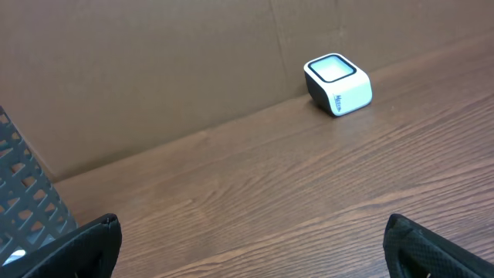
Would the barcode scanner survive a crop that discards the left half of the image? yes
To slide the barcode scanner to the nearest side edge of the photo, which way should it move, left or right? right
